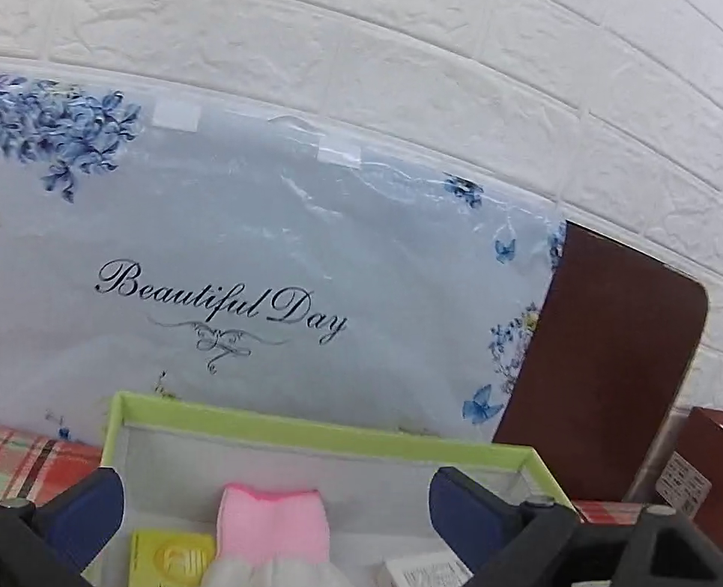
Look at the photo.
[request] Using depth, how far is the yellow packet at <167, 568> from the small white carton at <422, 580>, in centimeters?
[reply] Best guess: 15.5 cm.
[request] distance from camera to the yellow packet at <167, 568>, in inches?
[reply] It's roughly 10.0 in from the lens.
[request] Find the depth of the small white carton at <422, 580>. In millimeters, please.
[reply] Depth: 309 mm.
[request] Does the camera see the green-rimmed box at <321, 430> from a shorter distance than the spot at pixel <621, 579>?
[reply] Nope.
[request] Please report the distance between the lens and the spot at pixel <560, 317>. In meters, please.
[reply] 0.430 m.
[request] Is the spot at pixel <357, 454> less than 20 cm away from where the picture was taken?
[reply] Nope.
